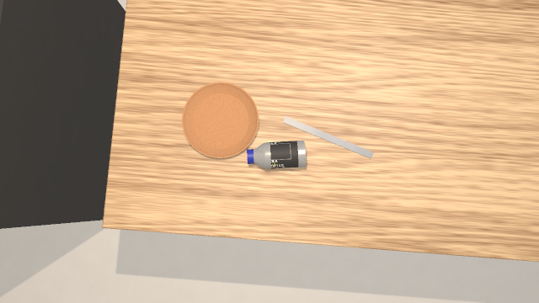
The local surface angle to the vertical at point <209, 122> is 90 deg.
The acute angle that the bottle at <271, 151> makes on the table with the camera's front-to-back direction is 87 deg.
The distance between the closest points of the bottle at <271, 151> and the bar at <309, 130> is 27 mm.
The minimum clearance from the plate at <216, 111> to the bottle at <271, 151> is 7 mm.
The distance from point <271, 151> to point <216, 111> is 156 mm.
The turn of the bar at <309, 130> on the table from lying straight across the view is 23 deg.
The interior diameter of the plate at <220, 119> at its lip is 154 mm.
